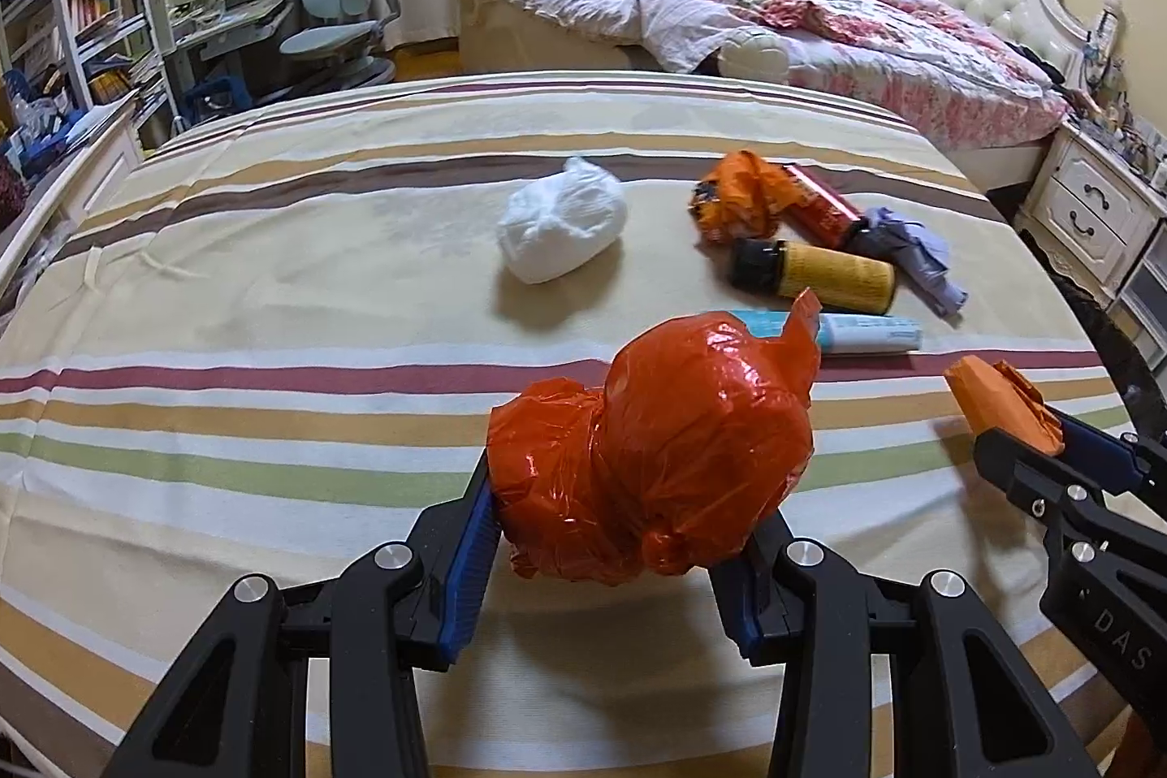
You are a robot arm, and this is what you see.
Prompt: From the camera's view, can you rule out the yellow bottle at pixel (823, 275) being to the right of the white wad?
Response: No

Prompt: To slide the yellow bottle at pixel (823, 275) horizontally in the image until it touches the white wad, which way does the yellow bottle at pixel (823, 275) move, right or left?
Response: Left

